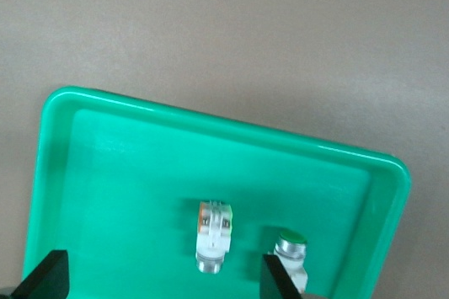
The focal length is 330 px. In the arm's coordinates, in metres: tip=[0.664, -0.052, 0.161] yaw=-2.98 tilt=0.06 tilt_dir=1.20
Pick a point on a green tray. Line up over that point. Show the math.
Green tray: at (127, 166)
Going straight down, the gripper lands at: (180, 188)
Offset right in the picture ~ -0.052 m
Offset up in the picture ~ 0.024 m
Picture right, in the arm's axes = (cos(yaw), sin(yaw)) = (cos(-2.98), sin(-2.98)) = (-0.987, -0.161)
Picture up, in the arm's axes = (-sin(yaw), cos(yaw)) = (0.161, -0.987)
Move = offset right * picture right + offset up * picture up = -0.052 * (-0.987, -0.161) + 0.024 * (0.161, -0.987) = (0.055, -0.015) m
New position = tip + move = (0.664, -0.052) + (0.055, -0.015) = (0.719, -0.067) m
Distance to move = sqrt(0.055**2 + (-0.015)**2) = 0.057 m
Lined up to begin with (within 0.02 m)? 0.057 >= 0.02, so no
